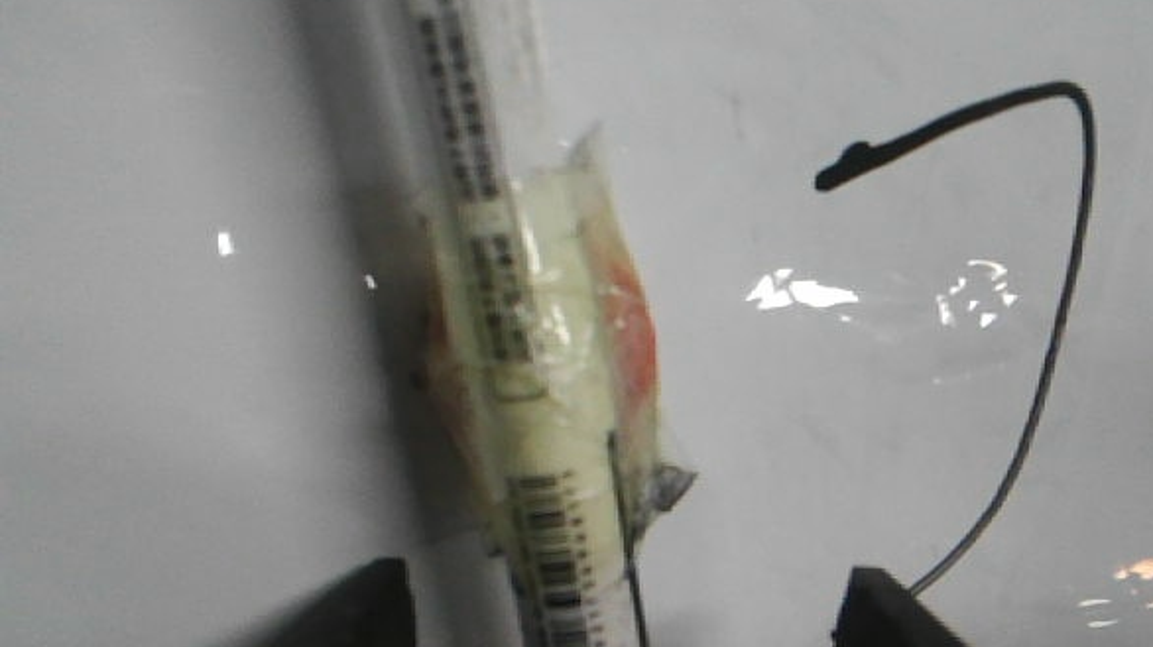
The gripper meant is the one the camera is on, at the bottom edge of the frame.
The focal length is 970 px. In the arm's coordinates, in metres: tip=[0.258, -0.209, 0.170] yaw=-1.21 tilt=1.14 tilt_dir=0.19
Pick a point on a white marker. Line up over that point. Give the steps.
White marker: at (522, 378)
Spot straight below the gripper: (627, 631)
Offset right in the image ≈ -0.024 m
Offset up in the image ≈ 0.011 m
Image right, in the arm's axes = (cos(yaw), sin(yaw)) = (cos(-1.21), sin(-1.21)) = (0.353, -0.936)
Image up, in the arm's axes = (-sin(yaw), cos(yaw)) = (0.936, 0.353)
Move = offset right × image right + offset up × image up = -0.024 × (0.353, -0.936) + 0.011 × (0.936, 0.353) = (0.002, 0.026) m
Goal = tip + move = (0.258, -0.209) + (0.002, 0.026) = (0.260, -0.183) m
Distance to move = √(0.002² + 0.026²) = 0.026 m
Lined up before moving (within 0.02 m)? 0.026 ≥ 0.02, so no
